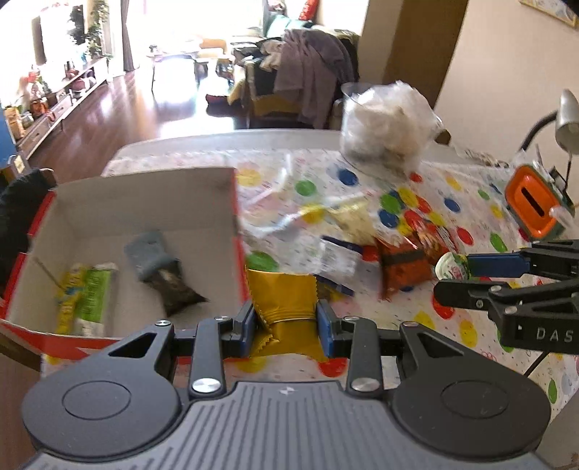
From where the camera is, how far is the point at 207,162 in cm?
51.3

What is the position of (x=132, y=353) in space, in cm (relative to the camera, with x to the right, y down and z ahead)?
(-5.3, 3.8, 7.6)

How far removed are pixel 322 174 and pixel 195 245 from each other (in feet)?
0.93

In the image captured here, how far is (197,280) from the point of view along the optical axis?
34.0 cm

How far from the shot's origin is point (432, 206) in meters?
0.51

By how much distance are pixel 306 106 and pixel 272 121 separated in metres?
0.32

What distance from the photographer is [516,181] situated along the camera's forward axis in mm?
515

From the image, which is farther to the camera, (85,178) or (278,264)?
(85,178)

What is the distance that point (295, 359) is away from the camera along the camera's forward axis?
0.954 feet

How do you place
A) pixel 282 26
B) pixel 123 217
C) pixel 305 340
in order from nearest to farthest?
pixel 305 340, pixel 123 217, pixel 282 26

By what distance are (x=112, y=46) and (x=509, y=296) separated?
16.137ft

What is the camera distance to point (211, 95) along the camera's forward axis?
7.454ft

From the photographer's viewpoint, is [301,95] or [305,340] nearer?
[305,340]

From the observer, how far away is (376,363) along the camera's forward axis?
0.07 meters

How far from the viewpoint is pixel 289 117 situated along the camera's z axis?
195.8 centimetres

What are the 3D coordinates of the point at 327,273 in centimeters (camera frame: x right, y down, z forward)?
(5.4, 4.3, 35.4)

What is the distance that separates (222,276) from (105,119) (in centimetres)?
297.8

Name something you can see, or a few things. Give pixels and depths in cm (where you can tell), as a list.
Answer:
- green-yellow bar [86,296]: 27.9 cm
- desk lamp [564,115]
- gold foil snack packet [284,300]: 14.1 cm
- loose clear film [285,206]
- open red box [237,213]
- orange-brown packet [405,267]: 34.4 cm
